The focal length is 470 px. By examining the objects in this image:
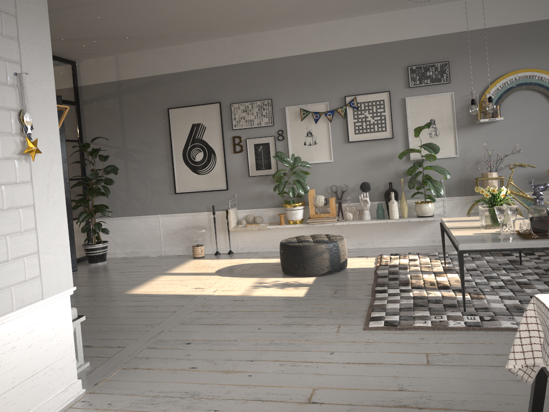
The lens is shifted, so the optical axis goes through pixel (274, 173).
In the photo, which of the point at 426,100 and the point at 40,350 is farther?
the point at 426,100

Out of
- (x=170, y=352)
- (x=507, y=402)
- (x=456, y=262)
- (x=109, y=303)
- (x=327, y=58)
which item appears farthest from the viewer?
(x=327, y=58)

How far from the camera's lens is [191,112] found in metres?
6.74

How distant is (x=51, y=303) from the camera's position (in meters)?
2.50

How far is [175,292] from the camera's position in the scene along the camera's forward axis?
15.5 ft

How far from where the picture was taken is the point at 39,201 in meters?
2.45

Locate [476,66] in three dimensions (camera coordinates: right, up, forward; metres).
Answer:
(2.48, 1.31, 5.80)

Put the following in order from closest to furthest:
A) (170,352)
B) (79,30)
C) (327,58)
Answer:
(170,352), (79,30), (327,58)

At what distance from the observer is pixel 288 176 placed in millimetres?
6450

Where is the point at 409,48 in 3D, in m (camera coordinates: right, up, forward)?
(1.70, 1.58, 6.00)

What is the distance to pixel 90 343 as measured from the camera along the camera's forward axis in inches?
136

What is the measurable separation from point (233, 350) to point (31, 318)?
1.27 metres

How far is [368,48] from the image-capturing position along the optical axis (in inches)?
241

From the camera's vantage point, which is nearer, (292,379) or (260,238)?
(292,379)

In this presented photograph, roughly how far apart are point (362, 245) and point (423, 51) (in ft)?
8.48

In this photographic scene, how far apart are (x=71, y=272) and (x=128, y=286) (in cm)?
264

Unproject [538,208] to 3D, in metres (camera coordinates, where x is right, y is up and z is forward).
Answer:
(1.85, -0.25, 3.34)

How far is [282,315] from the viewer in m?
3.73

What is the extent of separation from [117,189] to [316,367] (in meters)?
5.17

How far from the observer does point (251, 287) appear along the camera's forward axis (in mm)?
4674

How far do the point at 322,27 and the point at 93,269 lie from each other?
442 centimetres

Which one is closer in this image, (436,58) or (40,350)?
(40,350)

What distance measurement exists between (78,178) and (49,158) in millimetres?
4847
